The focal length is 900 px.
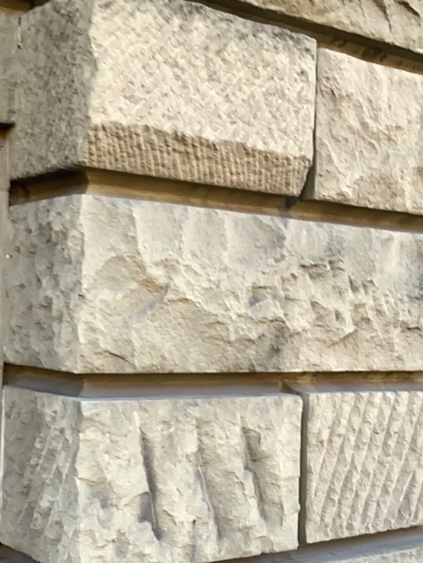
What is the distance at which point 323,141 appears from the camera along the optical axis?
266 centimetres

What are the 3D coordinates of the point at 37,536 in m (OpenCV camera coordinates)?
(-0.45, 0.66, 2.26)

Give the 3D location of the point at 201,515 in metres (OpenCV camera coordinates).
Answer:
(-0.03, 0.62, 2.36)

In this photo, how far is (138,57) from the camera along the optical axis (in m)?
2.23

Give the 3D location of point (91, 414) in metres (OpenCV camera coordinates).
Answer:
(-0.30, 0.33, 2.18)

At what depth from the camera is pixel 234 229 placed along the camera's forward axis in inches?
95.7

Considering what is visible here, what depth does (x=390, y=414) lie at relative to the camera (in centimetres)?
286

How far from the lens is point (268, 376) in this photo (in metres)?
2.53

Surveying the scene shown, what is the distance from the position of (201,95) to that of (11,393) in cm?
94

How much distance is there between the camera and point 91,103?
2186mm

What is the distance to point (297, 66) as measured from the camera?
2.58 metres

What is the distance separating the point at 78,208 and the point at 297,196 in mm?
710

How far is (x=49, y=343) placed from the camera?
2.26m

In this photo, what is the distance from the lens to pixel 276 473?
2.54m
